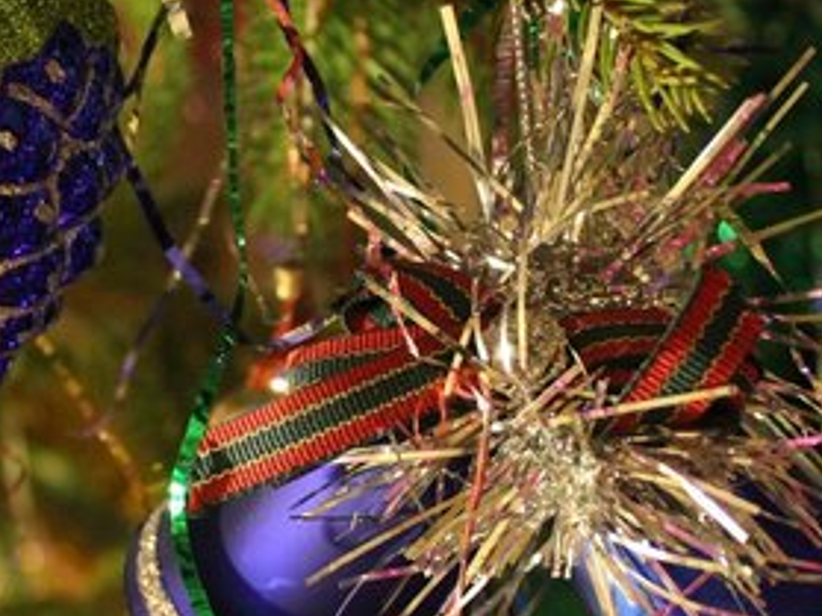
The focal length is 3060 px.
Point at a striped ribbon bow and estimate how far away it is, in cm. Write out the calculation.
Position in the image: (443, 375)
Opposite edges: (207, 434), (761, 316)
Size in the image = √((761 - 207)² + (434 - 316)²) = 566 px
Actual size ≈ 8.0 cm
Depth = focal length · actual size / size in the image = 3060 · 8.0 / 566 = 43.3 cm
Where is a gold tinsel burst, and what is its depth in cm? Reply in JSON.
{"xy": [543, 396], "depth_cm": 42.3}
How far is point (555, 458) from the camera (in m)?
0.429
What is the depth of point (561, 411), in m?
0.425
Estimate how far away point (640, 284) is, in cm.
44.6
